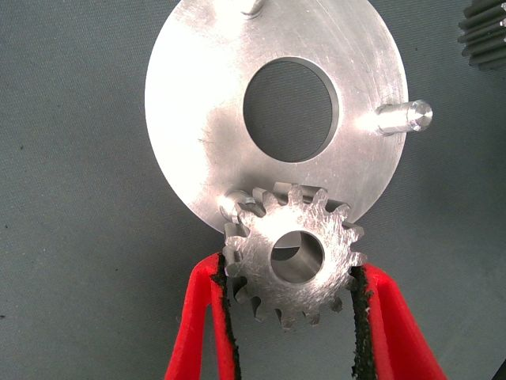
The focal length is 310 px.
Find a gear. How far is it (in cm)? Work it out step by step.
Location: (292, 286)
Endpoints: (283, 183), (305, 316)
Apparent size = sqrt((305 - 283)^2 + (316 - 183)^2) = 135 px
Physical size: about 3.9 cm
Depth = focal length * physical size / apparent size = 310 * 3.9 / 135 = 9.0 cm
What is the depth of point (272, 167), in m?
0.147
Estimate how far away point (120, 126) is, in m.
0.131
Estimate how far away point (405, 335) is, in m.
0.071
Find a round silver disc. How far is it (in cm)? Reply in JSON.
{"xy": [211, 49], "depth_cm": 13.3}
